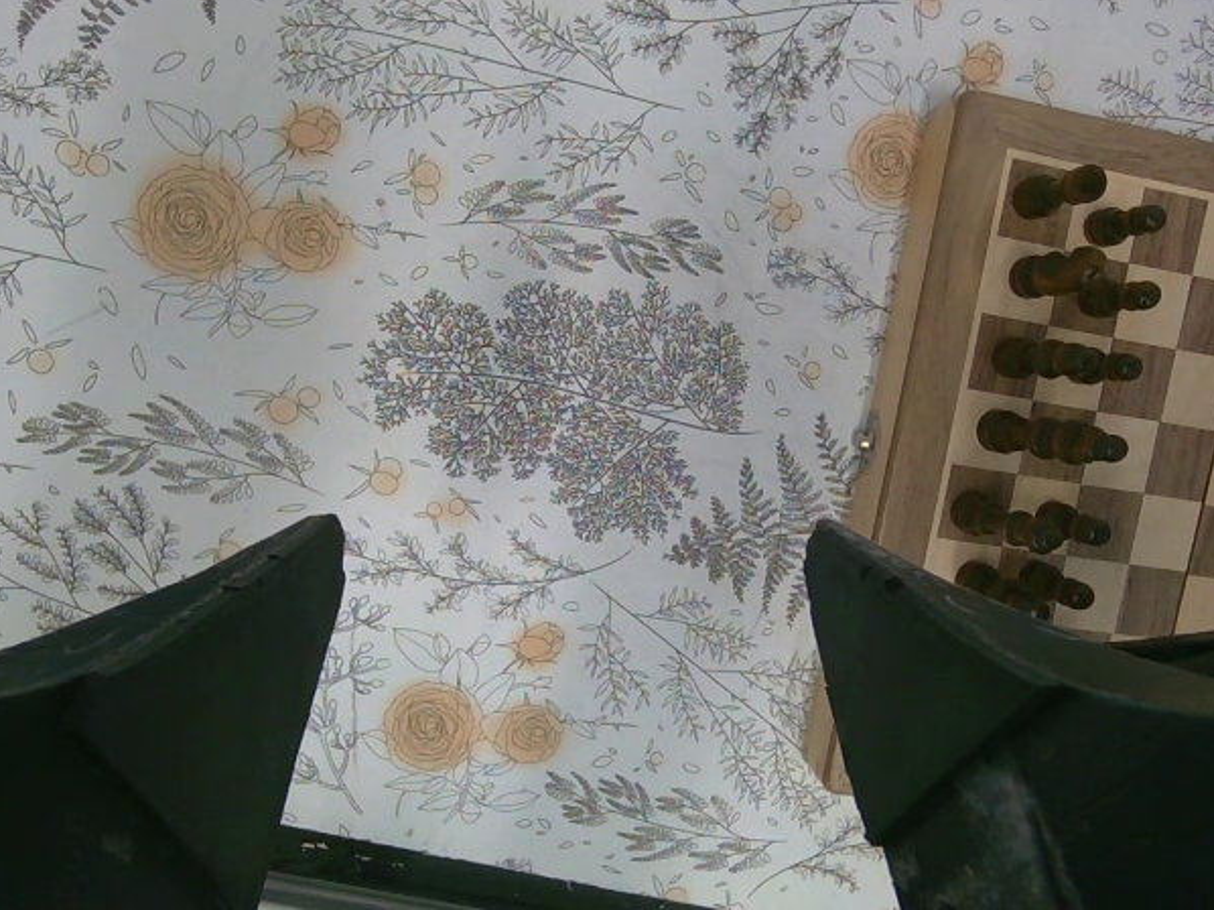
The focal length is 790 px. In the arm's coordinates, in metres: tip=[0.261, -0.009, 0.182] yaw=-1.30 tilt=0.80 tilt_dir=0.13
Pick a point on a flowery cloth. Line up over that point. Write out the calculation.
Flowery cloth: pixel (469, 244)
Where the gripper would land: (514, 444)
Gap right in the picture ≈ -0.018 m
Gap up in the picture ≈ 0.079 m
Picture right, in the arm's axes = (cos(yaw), sin(yaw)) = (cos(-1.30), sin(-1.30)) = (0.267, -0.964)
Picture up, in the arm's axes = (-sin(yaw), cos(yaw)) = (0.964, 0.267)
Move = gap right × picture right + gap up × picture up = -0.018 × (0.267, -0.964) + 0.079 × (0.964, 0.267) = (0.071, 0.038) m
Goal = tip + move = (0.261, -0.009) + (0.071, 0.038) = (0.332, 0.029) m
Length of the move = √(0.071² + 0.038²) = 0.081 m
Lined up already (within 0.02 m)? 0.081 ≥ 0.02, so no
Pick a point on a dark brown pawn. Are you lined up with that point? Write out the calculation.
Dark brown pawn: pixel (1044, 275)
Where the gripper would land: (514, 444)
Gap right in the picture ≈ 0.195 m
Gap up in the picture ≈ 0.068 m
Picture right, in the arm's axes = (cos(yaw), sin(yaw)) = (cos(-1.30), sin(-1.30)) = (0.267, -0.964)
Picture up, in the arm's axes = (-sin(yaw), cos(yaw)) = (0.964, 0.267)
Move = gap right × picture right + gap up × picture up = 0.195 × (0.267, -0.964) + 0.068 × (0.964, 0.267) = (0.118, -0.170) m
Goal = tip + move = (0.261, -0.009) + (0.118, -0.170) = (0.379, -0.179) m
Length of the move = √(0.118² + (-0.170)²) = 0.207 m
Lined up (within 0.02 m)? 0.207 ≥ 0.02, so no
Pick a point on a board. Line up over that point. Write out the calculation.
Board: pixel (1156, 575)
Where the gripper would land: (514, 444)
Gap right in the picture ≈ 0.273 m
Gap up in the picture ≈ -0.055 m
Picture right, in the arm's axes = (cos(yaw), sin(yaw)) = (cos(-1.30), sin(-1.30)) = (0.267, -0.964)
Picture up, in the arm's axes = (-sin(yaw), cos(yaw)) = (0.964, 0.267)
Move = gap right × picture right + gap up × picture up = 0.273 × (0.267, -0.964) + (-0.055) × (0.964, 0.267) = (0.020, -0.278) m
Goal = tip + move = (0.261, -0.009) + (0.020, -0.278) = (0.281, -0.287) m
Length of the move = √(0.020² + (-0.278)²) = 0.279 m
Lined up already (within 0.02 m)? 0.279 ≥ 0.02, so no
